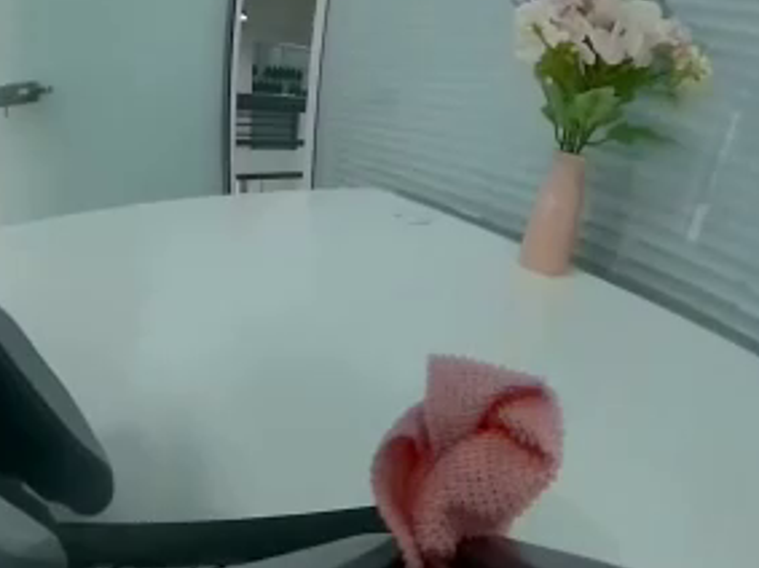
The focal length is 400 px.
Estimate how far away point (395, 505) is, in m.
0.103
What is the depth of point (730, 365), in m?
0.305
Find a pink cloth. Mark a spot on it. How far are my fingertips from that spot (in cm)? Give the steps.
Where the fingertips would meet: at (413, 523), depth ≈ 10.7 cm
Pink cloth: at (468, 459), depth ≈ 10.2 cm
Ahead = object depth - fingertip depth = 10.2 - 10.7 = -0.5 cm
Right of the fingertips ≈ 1.5 cm
Down from the fingertips ≈ -2.1 cm
Straight-line distance = √(ahead² + right² + down²) = √((-0.5)² + 1.5² + (-2.1)²) = 2.6 cm
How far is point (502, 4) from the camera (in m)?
0.454
